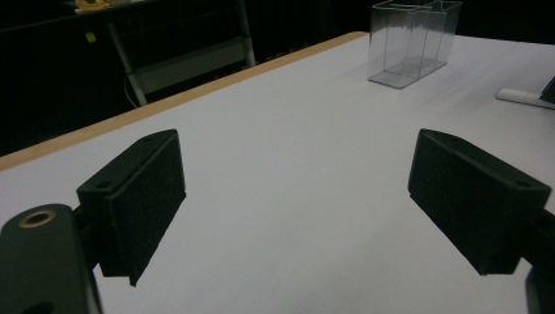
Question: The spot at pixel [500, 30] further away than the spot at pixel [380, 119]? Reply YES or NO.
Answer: YES

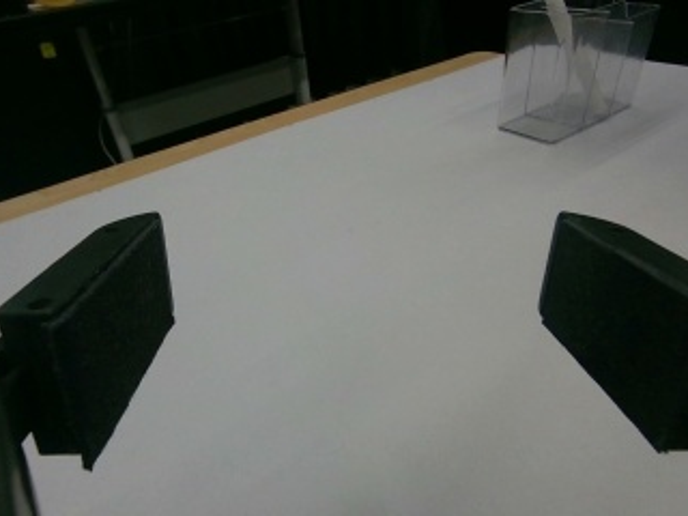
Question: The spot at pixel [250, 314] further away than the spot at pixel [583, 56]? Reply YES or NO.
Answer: NO

